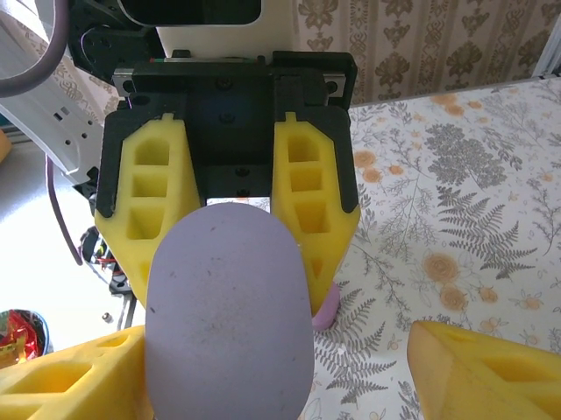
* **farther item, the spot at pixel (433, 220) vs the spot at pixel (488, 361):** spot at pixel (433, 220)
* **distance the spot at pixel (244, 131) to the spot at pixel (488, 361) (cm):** 11.1
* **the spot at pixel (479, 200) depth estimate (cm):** 47.4
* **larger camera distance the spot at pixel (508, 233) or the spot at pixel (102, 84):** spot at pixel (102, 84)
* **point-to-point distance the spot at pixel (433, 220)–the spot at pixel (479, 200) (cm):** 7.5
